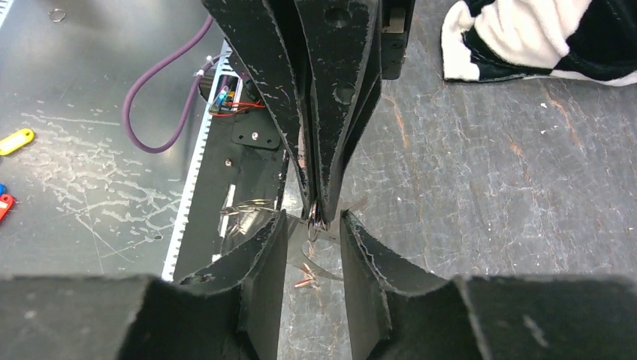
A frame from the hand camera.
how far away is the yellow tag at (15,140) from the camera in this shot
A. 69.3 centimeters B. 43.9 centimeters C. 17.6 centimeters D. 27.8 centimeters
B.

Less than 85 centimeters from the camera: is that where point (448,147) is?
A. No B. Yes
B.

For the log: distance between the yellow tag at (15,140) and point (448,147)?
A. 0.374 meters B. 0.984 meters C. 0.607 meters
C.

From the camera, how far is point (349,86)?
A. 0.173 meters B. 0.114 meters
B.

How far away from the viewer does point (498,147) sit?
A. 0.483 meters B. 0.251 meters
A.

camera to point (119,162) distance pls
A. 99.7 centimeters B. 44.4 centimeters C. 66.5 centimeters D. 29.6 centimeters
B.

